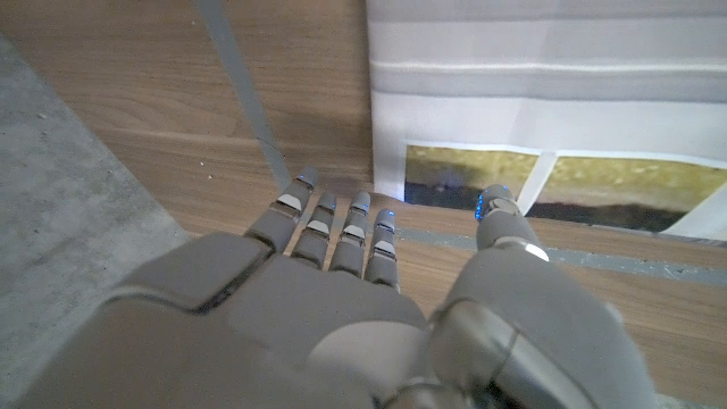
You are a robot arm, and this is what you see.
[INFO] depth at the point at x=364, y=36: 145 millimetres
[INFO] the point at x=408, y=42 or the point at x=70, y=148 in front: the point at x=408, y=42
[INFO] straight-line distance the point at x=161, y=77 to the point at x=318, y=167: 138 millimetres
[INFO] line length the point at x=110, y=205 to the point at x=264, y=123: 244 millimetres
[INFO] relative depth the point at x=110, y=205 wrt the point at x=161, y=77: 96 millimetres
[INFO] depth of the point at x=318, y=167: 226 millimetres
